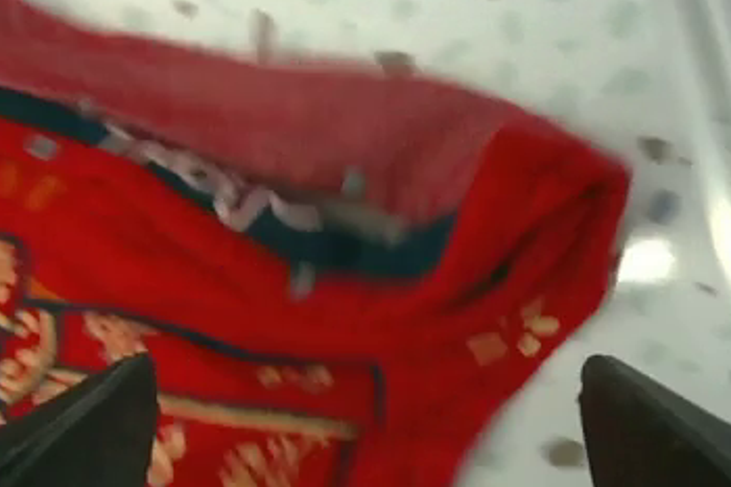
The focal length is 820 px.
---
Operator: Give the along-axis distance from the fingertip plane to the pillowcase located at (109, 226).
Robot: approx. 17 cm
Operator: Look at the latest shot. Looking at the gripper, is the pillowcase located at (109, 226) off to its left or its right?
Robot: left
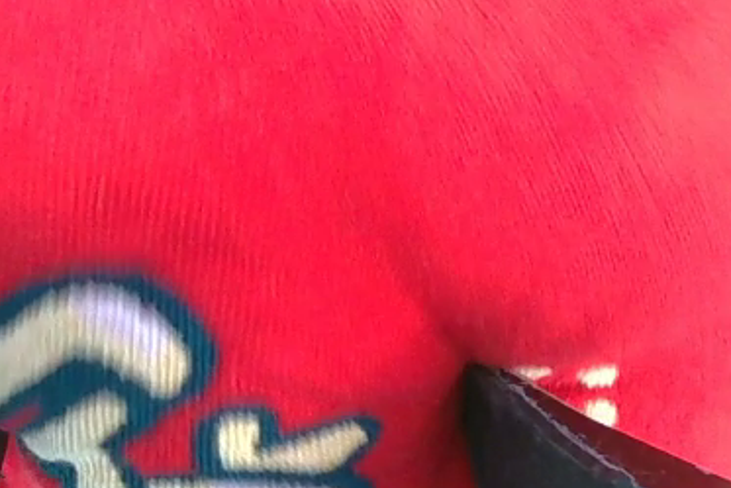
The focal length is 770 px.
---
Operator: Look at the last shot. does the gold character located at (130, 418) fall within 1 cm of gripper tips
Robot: no
